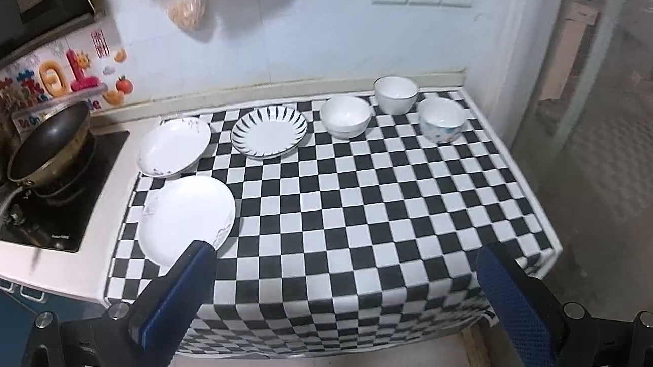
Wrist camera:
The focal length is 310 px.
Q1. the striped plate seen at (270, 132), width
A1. 195 millimeters.

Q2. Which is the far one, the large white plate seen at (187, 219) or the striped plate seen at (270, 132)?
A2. The striped plate.

